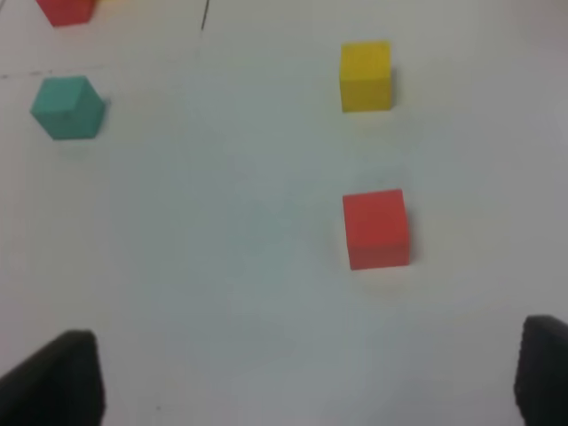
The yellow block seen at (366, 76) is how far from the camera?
42.2cm

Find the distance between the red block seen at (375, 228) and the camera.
35.2cm

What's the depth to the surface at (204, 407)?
34.5cm

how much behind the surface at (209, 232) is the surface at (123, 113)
8.3cm

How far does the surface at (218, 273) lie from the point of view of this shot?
39.4cm

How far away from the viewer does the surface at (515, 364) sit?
33.4cm

